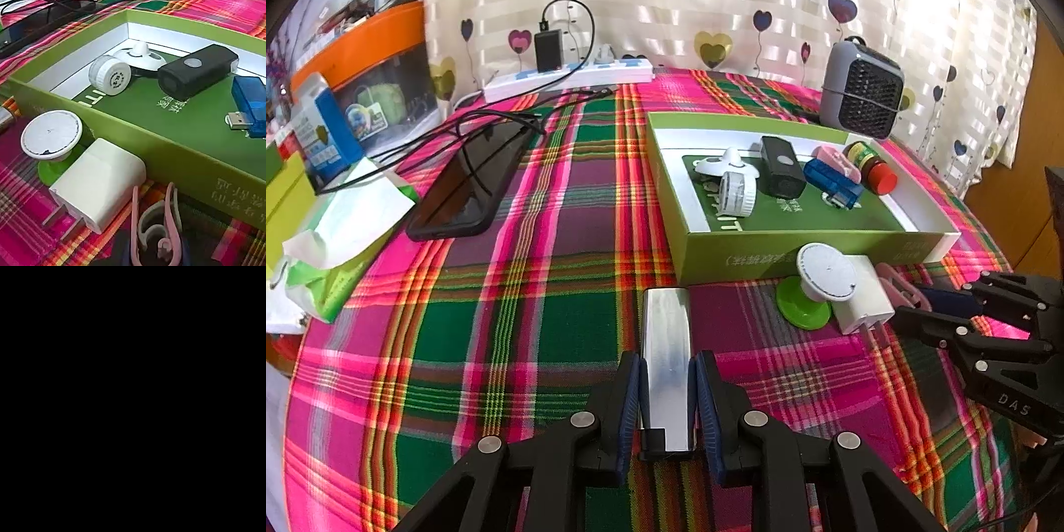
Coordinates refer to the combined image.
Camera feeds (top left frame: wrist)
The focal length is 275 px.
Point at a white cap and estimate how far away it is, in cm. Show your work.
Position in the image: (110, 75)
Endpoints: (100, 92), (118, 58)
Span in the image = sqrt((118 - 100)**2 + (92 - 58)**2) = 38 px
Actual span ~ 2.7 cm
Distance = focal length * actual span / span in the image = 275 * 2.7 / 38 = 19.5 cm
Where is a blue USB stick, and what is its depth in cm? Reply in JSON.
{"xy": [257, 108], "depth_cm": 16.4}
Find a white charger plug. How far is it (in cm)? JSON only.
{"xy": [101, 186], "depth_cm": 12.6}
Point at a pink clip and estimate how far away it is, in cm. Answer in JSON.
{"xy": [154, 249], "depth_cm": 12.0}
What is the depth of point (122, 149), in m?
0.14
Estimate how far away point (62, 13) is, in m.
0.31
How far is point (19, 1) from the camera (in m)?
0.42
